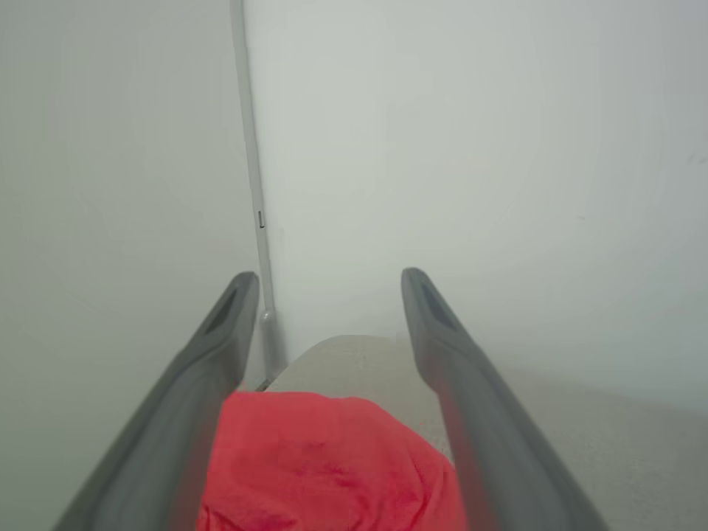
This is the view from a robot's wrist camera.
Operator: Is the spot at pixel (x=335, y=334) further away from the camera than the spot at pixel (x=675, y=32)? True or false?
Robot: True
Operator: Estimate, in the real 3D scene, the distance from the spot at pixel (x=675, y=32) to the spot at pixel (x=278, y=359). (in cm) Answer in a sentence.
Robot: The straight-line distance between the spot at pixel (x=675, y=32) and the spot at pixel (x=278, y=359) is 89.8 cm.
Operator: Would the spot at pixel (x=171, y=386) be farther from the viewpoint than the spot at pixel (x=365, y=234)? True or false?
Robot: False
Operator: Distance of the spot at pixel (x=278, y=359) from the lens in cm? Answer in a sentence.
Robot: The range from the camera to the spot at pixel (x=278, y=359) is 88.7 cm.
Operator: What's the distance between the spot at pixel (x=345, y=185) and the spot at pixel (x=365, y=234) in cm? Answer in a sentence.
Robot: The straight-line distance between the spot at pixel (x=345, y=185) and the spot at pixel (x=365, y=234) is 9.8 cm.
